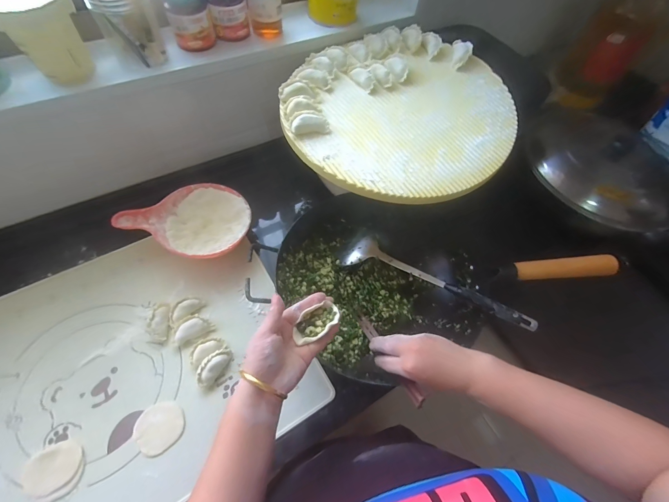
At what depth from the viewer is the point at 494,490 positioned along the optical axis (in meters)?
0.210

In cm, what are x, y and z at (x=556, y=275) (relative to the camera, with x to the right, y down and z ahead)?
(35.0, 4.0, 48.5)

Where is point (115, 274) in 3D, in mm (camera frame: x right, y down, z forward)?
(-405, 44, 567)

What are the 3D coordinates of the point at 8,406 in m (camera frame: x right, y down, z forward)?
(-0.492, 0.235, 0.462)

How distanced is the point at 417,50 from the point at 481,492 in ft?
2.262

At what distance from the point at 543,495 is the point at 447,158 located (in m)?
0.419

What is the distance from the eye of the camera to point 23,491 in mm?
411

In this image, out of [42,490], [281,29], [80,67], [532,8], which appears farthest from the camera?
[532,8]

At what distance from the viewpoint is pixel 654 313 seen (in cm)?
74.6

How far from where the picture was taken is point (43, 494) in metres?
0.409

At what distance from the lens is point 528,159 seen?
67.5 centimetres

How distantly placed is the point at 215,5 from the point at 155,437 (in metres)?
0.693

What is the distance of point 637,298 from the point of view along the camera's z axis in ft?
2.501

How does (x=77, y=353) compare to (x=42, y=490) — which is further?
(x=77, y=353)

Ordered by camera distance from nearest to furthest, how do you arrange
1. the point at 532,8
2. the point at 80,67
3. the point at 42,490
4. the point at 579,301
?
the point at 42,490, the point at 80,67, the point at 532,8, the point at 579,301

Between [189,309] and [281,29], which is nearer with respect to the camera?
[189,309]

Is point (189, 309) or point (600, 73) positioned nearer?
point (189, 309)

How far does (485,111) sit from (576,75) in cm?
66.3

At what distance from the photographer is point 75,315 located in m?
0.539

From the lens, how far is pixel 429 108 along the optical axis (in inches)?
21.05

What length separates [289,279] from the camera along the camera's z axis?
0.514 meters

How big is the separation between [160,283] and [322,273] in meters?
0.301

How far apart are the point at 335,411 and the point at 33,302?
549mm
